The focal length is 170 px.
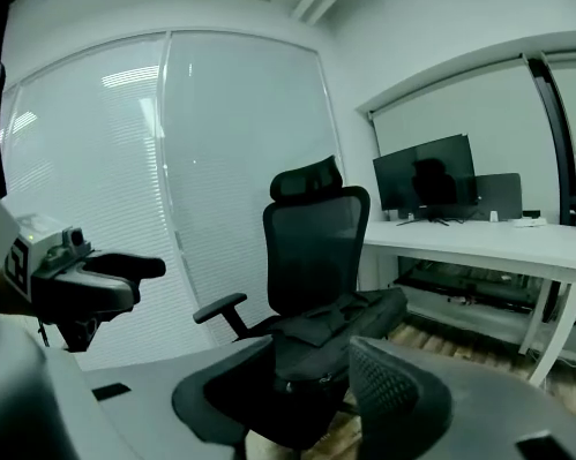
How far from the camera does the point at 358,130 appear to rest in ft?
4.590

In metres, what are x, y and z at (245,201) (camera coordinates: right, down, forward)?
(-0.246, -0.168, 1.009)

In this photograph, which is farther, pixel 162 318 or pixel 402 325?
pixel 402 325

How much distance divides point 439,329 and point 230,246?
5.022 ft

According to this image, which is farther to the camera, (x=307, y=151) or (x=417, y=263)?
(x=417, y=263)

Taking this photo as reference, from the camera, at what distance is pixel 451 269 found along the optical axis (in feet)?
4.985

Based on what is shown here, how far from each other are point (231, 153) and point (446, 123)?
1.463 meters

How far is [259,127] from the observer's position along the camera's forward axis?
1.050 m

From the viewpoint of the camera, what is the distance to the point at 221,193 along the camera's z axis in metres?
0.950

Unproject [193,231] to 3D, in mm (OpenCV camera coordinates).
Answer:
(-500, -1, 883)

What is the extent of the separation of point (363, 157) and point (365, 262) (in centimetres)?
91.9

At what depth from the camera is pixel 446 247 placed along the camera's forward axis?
1.552ft

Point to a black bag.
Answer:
(338, 326)

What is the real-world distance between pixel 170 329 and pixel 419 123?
7.107ft

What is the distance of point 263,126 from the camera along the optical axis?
41.83 inches

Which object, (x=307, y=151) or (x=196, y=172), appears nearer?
(x=196, y=172)

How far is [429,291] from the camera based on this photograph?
50.67 inches

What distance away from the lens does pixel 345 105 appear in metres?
1.350
